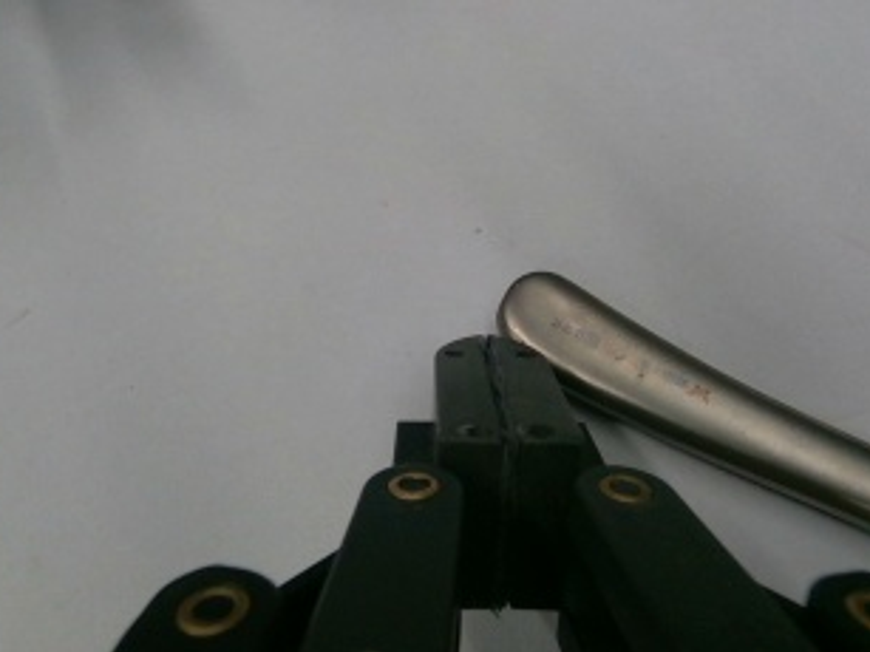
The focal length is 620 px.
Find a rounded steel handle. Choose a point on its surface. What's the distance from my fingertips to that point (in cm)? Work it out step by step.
Where the fingertips would meet: at (469, 387), depth: about 11.2 cm
Rounded steel handle: at (732, 418), depth: about 9.9 cm
Ahead = object depth - fingertip depth = 9.9 - 11.2 = -1.3 cm
Right of the fingertips: about 4.1 cm
Down from the fingertips: about 0.4 cm
Straight-line distance = sqrt(ahead^2 + right^2 + down^2) = sqrt((-1.3)^2 + 4.1^2 + 0.4^2) = 4.3 cm
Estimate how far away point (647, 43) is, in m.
0.133
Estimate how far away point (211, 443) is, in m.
0.120
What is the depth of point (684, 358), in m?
0.104
